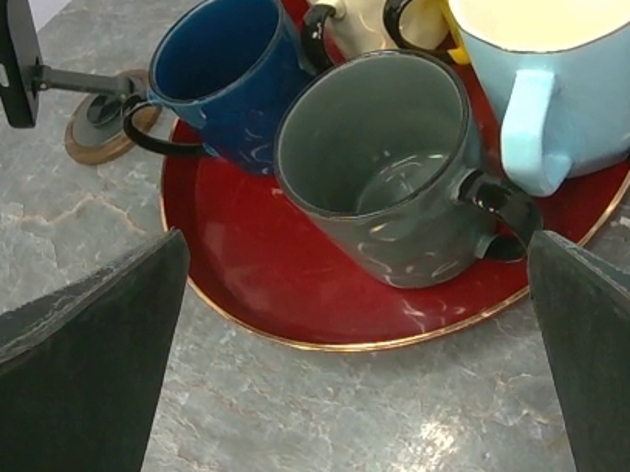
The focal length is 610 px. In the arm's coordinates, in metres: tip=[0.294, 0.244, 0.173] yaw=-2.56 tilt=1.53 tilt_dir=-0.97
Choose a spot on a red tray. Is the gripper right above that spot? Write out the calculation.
Red tray: pixel (243, 287)
Spot straight below the gripper: (484, 417)
Offset right in the image: about -0.128 m
Offset up in the image: about 0.084 m
Image right, in the arm's axes = (cos(yaw), sin(yaw)) = (cos(-2.56), sin(-2.56)) = (-0.836, -0.549)
Image up, in the arm's axes = (-sin(yaw), cos(yaw)) = (0.549, -0.836)
Move = offset right * image right + offset up * image up = -0.128 * (-0.836, -0.549) + 0.084 * (0.549, -0.836) = (0.153, 0.000) m
Goal = tip + move = (0.294, 0.244) + (0.153, 0.000) = (0.447, 0.244) m
Distance to move = sqrt(0.153^2 + 0.000^2) = 0.153 m
Lined up (within 0.02 m)? 0.153 >= 0.02, so no
